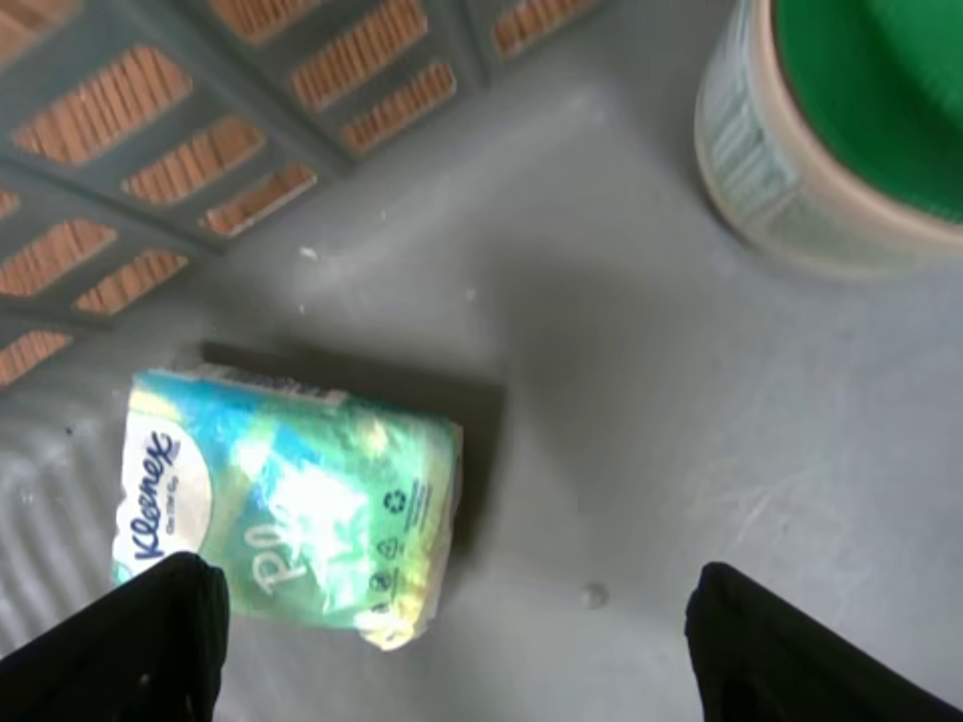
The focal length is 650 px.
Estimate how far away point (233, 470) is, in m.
0.136
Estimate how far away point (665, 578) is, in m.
0.154
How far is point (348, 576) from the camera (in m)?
0.133
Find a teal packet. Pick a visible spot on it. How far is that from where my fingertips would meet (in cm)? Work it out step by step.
Where the fingertips would meet: pixel (447, 594), depth ≈ 9.5 cm
Teal packet: pixel (291, 480), depth ≈ 13.3 cm
Forward = object depth − fingertip depth = 13.3 − 9.5 = 3.8 cm
Right of the fingertips ≈ -3.2 cm
Down from the fingertips ≈ -1.0 cm
Straight-line distance = √(forward² + right² + down²) = √(3.8² + (-3.2)² + (-1.0)²) = 5.1 cm
